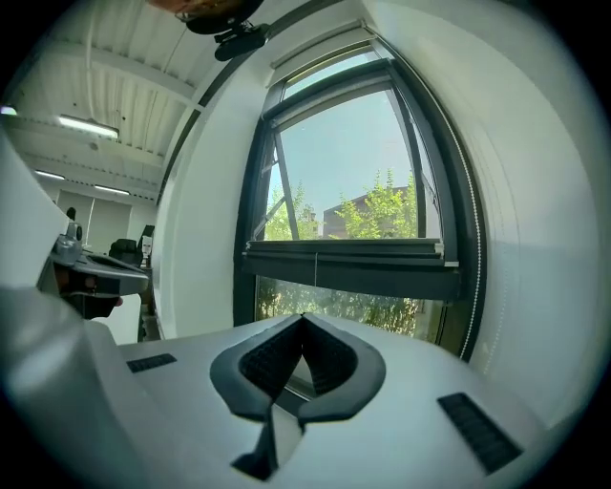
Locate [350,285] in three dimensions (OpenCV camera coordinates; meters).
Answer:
(0.118, 0.107, 0.347)

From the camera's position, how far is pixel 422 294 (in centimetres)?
25.3

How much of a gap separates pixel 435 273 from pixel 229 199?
0.725 meters

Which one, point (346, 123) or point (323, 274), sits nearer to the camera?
point (323, 274)

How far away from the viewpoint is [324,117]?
1.983 feet

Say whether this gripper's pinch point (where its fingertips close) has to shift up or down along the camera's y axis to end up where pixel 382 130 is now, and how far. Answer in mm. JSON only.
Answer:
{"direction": "up", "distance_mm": 522}

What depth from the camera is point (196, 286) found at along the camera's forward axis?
0.444 m

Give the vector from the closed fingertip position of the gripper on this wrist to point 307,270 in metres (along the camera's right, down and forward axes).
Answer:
(0.018, 0.030, 0.313)

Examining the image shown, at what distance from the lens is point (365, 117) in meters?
0.495

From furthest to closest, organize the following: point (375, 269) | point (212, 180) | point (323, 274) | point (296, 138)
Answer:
point (296, 138) → point (212, 180) → point (323, 274) → point (375, 269)

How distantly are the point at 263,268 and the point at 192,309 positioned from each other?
31.1cm

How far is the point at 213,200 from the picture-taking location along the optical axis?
503 mm

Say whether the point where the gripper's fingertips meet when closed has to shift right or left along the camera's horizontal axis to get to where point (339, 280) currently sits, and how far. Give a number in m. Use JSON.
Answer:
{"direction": "right", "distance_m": 0.099}

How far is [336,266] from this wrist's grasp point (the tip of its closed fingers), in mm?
281

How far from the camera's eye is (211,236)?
50.2cm

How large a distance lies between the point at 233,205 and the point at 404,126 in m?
0.778

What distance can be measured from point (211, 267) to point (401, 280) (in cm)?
61.6

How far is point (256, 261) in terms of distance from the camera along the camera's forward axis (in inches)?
21.83

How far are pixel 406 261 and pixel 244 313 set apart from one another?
666mm

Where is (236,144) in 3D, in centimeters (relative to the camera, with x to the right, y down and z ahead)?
(-32.0, -46.2, 56.6)

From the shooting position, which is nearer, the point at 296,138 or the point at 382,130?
the point at 382,130

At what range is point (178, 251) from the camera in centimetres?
39.8

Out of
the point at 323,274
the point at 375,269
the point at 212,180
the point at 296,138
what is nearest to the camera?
the point at 375,269

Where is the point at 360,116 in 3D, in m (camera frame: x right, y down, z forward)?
(0.254, -0.574, 0.504)

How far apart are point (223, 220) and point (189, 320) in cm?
41.0

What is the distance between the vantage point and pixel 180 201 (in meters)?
0.402
